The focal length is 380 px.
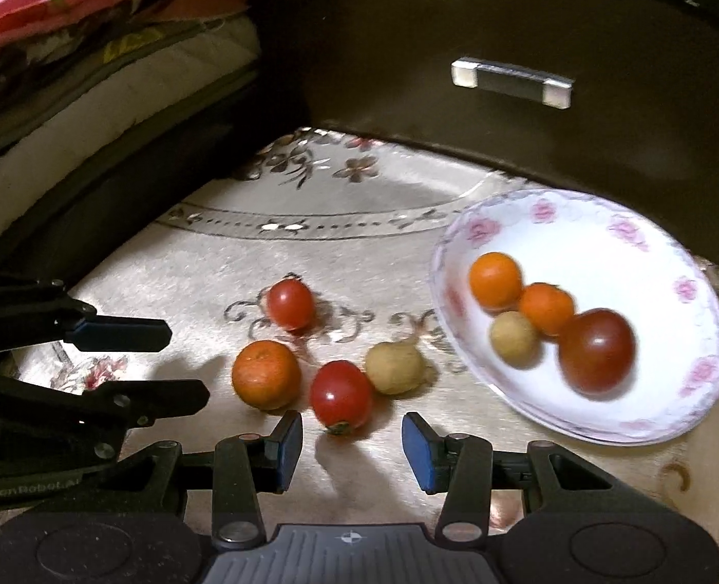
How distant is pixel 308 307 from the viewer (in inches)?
8.22

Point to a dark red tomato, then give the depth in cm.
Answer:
(596, 352), 14.2 cm

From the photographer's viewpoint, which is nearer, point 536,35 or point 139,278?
point 536,35

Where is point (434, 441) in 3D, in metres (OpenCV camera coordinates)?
(0.021, 0.040, 0.096)

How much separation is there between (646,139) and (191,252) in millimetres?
355

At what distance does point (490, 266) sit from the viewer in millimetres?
186

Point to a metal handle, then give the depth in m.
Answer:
(510, 82), 0.227 m

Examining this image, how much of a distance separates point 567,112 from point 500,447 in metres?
0.235

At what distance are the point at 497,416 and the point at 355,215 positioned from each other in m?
0.182

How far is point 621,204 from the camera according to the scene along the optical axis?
0.243 metres

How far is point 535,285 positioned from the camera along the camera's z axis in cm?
18.0

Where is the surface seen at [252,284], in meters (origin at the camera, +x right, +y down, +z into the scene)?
(-0.071, -0.005, 0.248)

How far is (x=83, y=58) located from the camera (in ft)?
0.737

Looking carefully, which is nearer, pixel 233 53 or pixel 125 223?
pixel 125 223

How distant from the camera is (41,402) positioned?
0.292ft

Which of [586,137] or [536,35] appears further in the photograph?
[586,137]

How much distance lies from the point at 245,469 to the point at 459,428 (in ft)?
0.393

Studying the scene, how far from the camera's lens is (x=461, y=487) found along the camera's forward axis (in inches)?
2.73

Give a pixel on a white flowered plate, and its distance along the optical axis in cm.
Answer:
[659,254], 19.2 cm

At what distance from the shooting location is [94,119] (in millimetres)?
251

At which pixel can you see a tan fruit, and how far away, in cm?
[395,368], 17.1 cm
